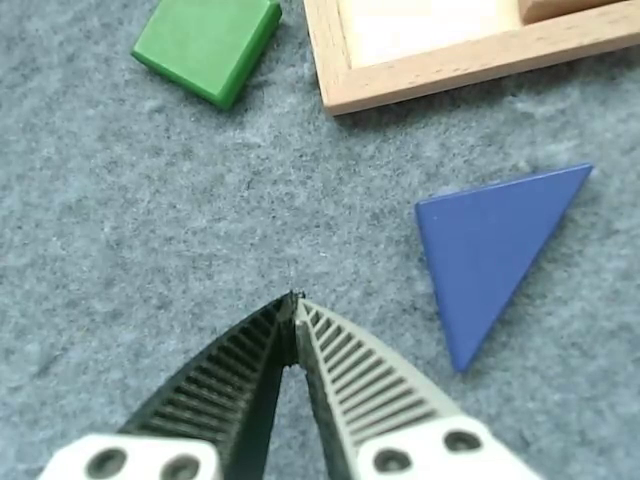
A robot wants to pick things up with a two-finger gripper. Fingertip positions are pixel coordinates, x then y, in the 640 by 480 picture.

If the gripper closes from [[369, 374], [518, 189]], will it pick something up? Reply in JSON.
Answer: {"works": false, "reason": "finger_hits_object"}

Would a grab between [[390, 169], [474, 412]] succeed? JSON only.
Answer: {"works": true}

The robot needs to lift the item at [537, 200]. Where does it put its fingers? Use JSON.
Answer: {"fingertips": [[361, 175], [604, 280]]}

